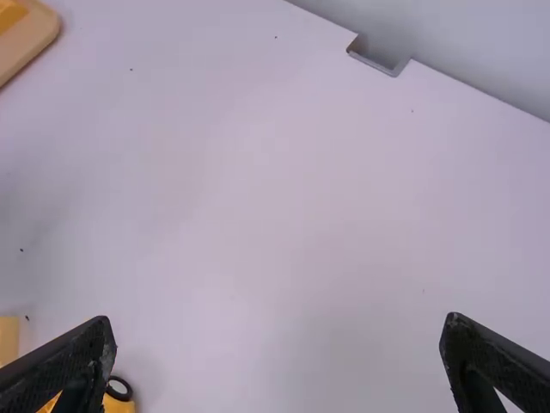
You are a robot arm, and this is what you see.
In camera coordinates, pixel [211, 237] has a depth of 0.314 m.
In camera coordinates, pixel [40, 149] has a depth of 0.369 m.
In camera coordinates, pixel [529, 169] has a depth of 0.305 m.
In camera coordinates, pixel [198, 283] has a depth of 0.301 m.
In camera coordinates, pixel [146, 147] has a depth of 0.355 m.
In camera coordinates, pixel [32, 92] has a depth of 0.398 m.
